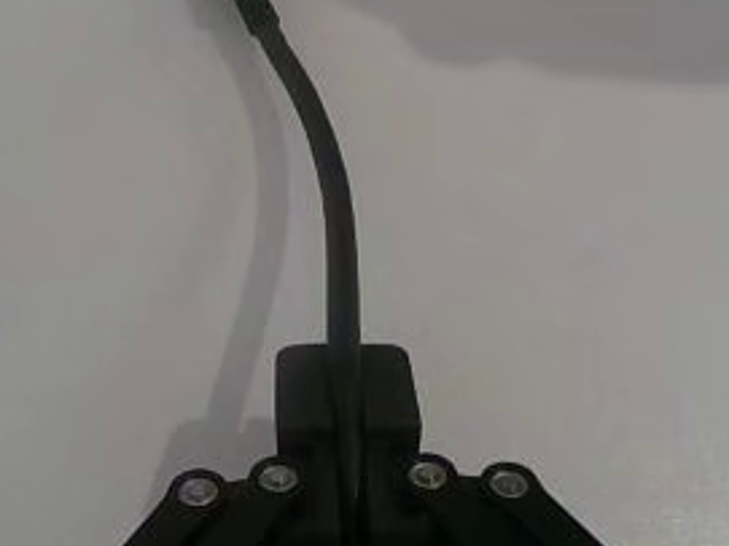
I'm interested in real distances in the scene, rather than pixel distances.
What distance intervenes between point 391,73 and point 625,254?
2.32 inches

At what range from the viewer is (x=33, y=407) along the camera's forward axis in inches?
6.89

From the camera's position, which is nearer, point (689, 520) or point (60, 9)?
point (689, 520)

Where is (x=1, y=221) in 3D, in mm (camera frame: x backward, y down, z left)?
(-192, -9, 67)

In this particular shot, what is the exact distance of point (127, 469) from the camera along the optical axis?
6.76 inches

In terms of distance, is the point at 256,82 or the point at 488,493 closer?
the point at 488,493

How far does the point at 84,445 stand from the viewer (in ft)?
0.567

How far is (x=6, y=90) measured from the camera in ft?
0.677

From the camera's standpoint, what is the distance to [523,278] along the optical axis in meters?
0.197

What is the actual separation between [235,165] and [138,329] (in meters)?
0.039

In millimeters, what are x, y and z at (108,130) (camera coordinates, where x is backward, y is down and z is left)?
(-204, -28, 50)

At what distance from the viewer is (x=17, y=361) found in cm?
17.9

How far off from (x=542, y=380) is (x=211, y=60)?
0.092m

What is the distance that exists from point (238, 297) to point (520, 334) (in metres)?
0.051

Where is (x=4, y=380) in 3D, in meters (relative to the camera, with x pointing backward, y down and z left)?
(-0.177, 0.018, 0.061)

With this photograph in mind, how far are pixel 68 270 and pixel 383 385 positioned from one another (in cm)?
6.5

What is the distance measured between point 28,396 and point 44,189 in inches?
1.66

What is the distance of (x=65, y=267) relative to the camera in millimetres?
189

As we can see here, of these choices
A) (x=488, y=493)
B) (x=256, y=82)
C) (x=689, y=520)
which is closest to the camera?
(x=488, y=493)

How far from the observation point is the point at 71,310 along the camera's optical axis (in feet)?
0.606

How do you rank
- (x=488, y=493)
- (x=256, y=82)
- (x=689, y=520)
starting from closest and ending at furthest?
(x=488, y=493) → (x=689, y=520) → (x=256, y=82)

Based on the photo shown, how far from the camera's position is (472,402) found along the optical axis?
185mm
